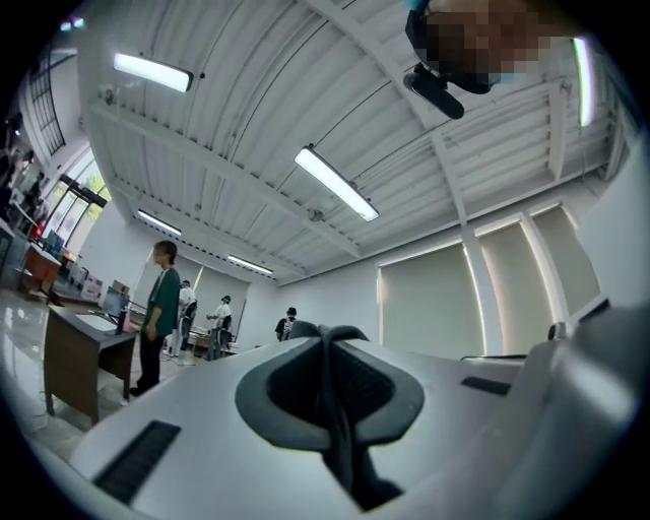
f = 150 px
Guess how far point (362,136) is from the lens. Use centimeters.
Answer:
129.5 centimeters
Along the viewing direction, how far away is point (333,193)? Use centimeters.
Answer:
194.9 centimeters
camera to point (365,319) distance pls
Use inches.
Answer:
109.5 inches
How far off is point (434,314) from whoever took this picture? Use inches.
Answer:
79.6 inches
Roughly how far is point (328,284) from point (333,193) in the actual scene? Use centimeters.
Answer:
242.1 centimeters
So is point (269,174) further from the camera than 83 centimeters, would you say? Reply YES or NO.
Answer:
YES
